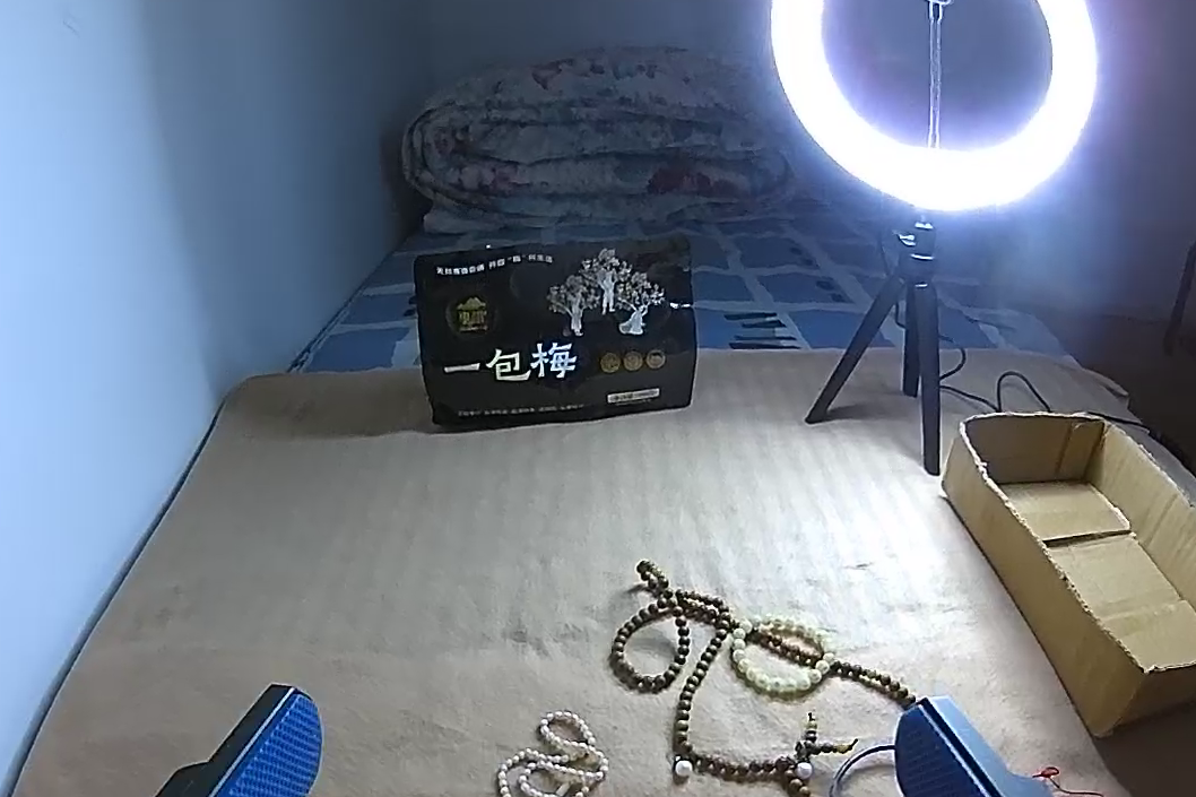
Which way, closer to the camera or farther from it, must the black snack bag at (531, 334) be carried to arrive at the cardboard box at (1141, 604)? Answer in JSON. Answer: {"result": "closer"}
Which way, up or down in the image, would the black snack bag at (531, 334) have to slide to end up at the cardboard box at (1141, 604)? Answer in JSON. Answer: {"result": "down"}
With the gripper camera view in mind, would the black snack bag at (531, 334) be narrower than 10 cm? Answer in JSON. Answer: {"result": false}
From the camera's view, to reach the cardboard box at (1141, 604), which way must the black snack bag at (531, 334) travel horizontally? Answer in JSON. Answer: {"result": "right"}
